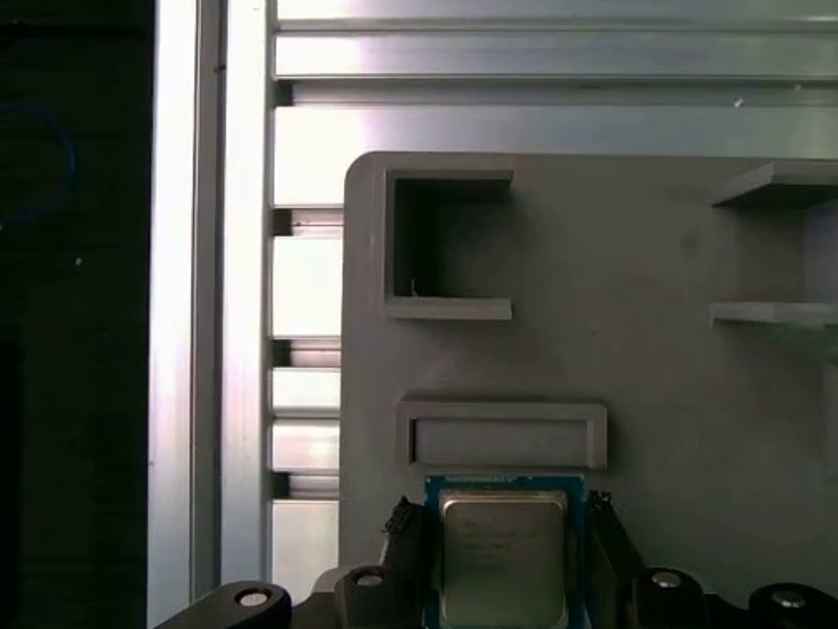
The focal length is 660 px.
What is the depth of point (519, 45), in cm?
20.2
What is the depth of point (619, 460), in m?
0.191
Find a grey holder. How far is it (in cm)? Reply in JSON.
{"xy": [818, 253], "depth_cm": 18.4}
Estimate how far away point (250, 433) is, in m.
0.199
